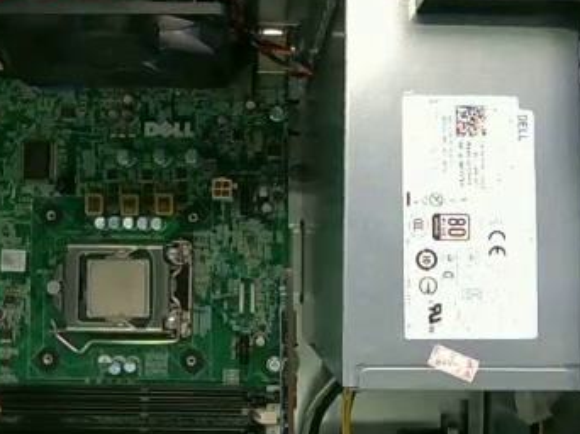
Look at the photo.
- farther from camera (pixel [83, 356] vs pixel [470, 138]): Pixel [83, 356]
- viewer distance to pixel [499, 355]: 21.6cm
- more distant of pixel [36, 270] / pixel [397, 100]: Pixel [36, 270]
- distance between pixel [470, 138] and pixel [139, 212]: 18.8cm
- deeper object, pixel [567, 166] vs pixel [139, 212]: Pixel [139, 212]
